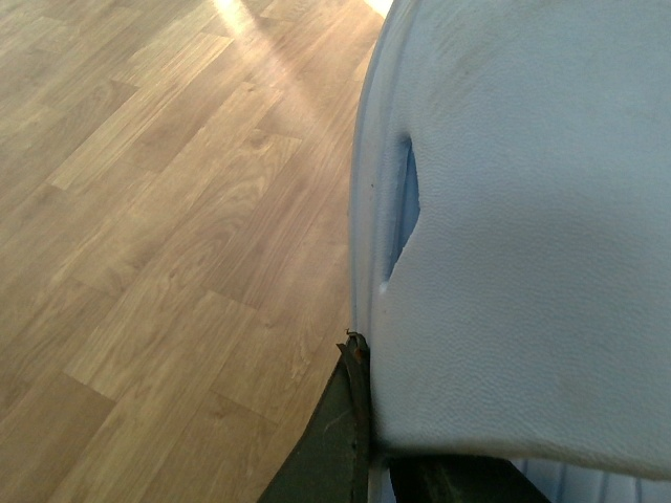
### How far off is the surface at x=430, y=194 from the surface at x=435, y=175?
0.3cm

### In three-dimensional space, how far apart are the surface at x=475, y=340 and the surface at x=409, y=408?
1.5cm

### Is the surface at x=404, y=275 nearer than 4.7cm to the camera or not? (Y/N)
N

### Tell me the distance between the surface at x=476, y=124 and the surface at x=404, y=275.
2.8cm

